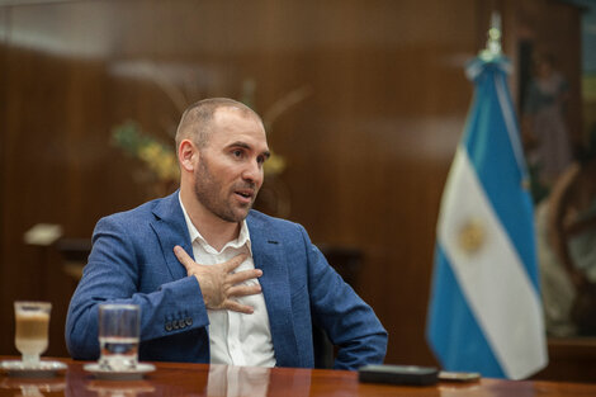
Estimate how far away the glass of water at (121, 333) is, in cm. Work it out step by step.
Edges: (119, 303), (119, 370)
Real span ≈ 10.1 cm
Apparent span = 370 - 303 = 67 px
Focal length ≈ 2420 px
Distance from the camera = focal length × real span / apparent span = 2420 × 10.1 / 67 = 364.8 cm
